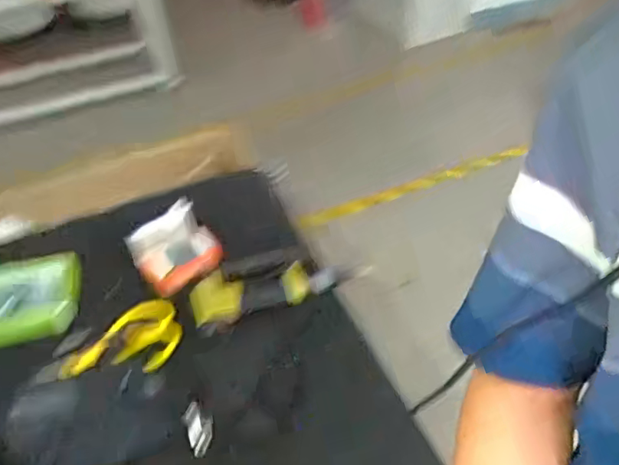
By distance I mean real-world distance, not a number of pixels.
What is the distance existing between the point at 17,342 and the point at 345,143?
106.9cm

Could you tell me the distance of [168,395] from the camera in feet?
2.42

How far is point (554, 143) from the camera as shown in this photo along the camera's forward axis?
0.28 m

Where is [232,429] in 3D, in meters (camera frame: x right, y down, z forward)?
(-0.104, 0.265, 0.731)

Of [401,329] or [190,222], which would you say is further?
[190,222]

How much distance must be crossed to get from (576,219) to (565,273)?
42 millimetres

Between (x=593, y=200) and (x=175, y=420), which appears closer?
(x=593, y=200)

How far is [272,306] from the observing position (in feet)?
2.77

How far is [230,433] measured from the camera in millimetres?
729

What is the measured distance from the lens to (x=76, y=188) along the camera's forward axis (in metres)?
1.54

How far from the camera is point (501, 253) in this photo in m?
0.36

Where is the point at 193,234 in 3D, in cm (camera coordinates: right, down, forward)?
(-19.9, 0.4, 93.4)

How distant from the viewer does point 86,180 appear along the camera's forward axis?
1.53m

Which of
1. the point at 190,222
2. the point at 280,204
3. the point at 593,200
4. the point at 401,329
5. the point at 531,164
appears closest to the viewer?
the point at 593,200

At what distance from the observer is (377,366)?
0.80m

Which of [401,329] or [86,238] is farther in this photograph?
[86,238]

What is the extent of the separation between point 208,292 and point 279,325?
0.395 feet

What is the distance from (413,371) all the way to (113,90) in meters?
2.43

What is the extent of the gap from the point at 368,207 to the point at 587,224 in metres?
1.64

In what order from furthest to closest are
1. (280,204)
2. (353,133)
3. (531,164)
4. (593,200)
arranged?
(353,133), (280,204), (531,164), (593,200)

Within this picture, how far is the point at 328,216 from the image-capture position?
1.78m

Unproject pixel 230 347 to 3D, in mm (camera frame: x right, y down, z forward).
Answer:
(-115, 169, 798)

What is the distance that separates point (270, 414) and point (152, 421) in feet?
0.51
